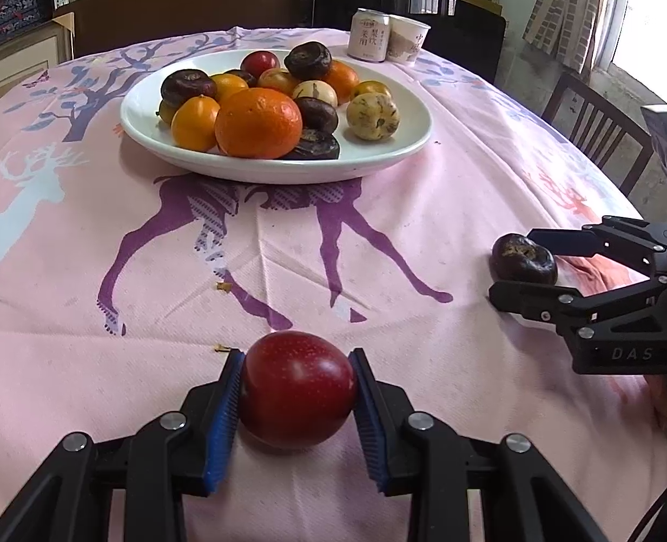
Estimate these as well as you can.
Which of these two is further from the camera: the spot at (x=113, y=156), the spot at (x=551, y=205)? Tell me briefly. The spot at (x=551, y=205) sits farther back.
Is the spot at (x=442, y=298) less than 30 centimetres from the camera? yep
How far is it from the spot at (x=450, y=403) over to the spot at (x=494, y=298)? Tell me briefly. Close to 6.9 centimetres.
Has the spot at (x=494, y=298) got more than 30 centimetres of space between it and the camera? nope
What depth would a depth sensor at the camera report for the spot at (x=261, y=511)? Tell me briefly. Looks like 9.0 centimetres.
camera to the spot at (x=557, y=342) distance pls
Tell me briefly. The depth is 15.9 centimetres.
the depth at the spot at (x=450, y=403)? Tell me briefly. About 13.0 centimetres from the camera.
